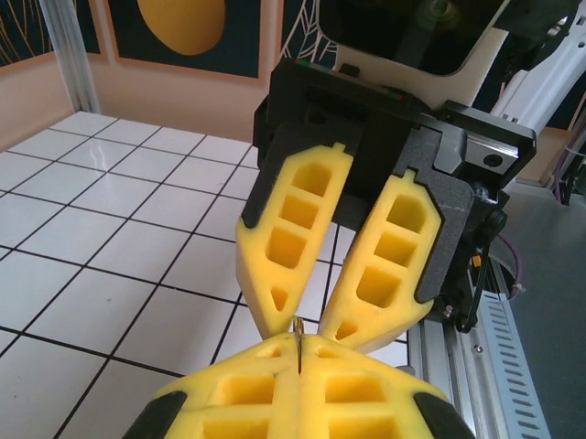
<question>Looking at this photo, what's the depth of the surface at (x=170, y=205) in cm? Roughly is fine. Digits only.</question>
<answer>56</answer>
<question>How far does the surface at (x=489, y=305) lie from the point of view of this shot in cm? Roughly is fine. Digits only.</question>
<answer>46</answer>
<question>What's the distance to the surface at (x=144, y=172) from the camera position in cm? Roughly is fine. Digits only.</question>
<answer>62</answer>
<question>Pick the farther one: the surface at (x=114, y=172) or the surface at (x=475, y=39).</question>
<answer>surface at (x=114, y=172)</answer>
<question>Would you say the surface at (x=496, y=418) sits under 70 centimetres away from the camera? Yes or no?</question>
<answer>Yes.</answer>
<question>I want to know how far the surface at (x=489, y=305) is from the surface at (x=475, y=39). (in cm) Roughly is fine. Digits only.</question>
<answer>45</answer>
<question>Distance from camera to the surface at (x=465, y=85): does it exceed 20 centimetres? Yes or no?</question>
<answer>No.</answer>
